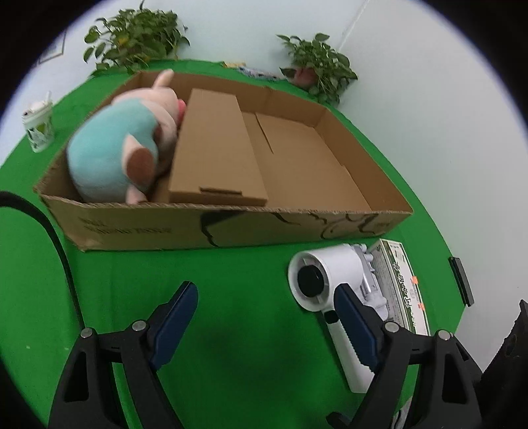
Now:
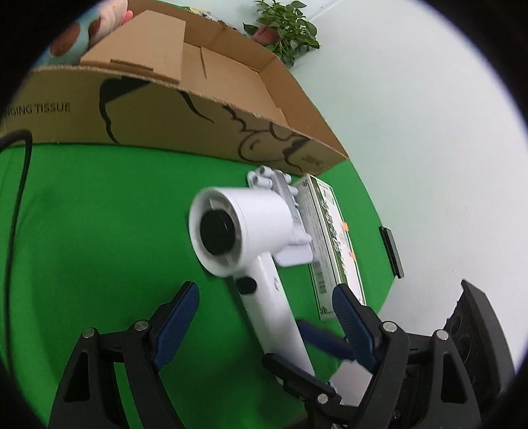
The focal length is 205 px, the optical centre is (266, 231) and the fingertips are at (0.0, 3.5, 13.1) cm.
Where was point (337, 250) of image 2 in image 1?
[408, 306]
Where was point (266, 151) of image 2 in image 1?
[343, 230]
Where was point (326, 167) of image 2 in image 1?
[396, 223]
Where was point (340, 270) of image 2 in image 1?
[409, 324]
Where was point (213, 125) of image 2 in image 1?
[299, 226]
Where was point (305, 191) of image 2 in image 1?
[379, 255]
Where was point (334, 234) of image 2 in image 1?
[405, 292]
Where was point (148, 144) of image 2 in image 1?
[245, 245]
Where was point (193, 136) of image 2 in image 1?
[283, 235]
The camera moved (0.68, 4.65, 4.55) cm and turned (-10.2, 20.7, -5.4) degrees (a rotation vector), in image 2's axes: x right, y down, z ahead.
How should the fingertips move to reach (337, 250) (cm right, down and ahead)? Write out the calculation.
Match in image 1: (408, 306)
Lens distortion: too large to triangulate
Depth ≈ 22.6 cm
Right of the camera ≈ 8.3 cm
Down from the camera ≈ 2.2 cm
Offset = (right, down, depth) - fingertips = (8.3, 2.2, 22.6) - (0.0, 3.5, 13.1) = (8.3, -1.3, 9.5) cm
Is that point where the fingertips would close? no
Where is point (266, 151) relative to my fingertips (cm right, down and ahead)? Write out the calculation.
Match in image 1: (343, 230)
Lens distortion: too large to triangulate
Depth ≈ 21.4 cm
Right of the camera ≈ 0.0 cm
Down from the camera ≈ -8.8 cm
Offset = (right, down, depth) - fingertips = (0.0, -8.8, 21.4) - (0.0, 3.5, 13.1) = (0.0, -12.3, 8.3) cm
Is that point where the fingertips would close? no
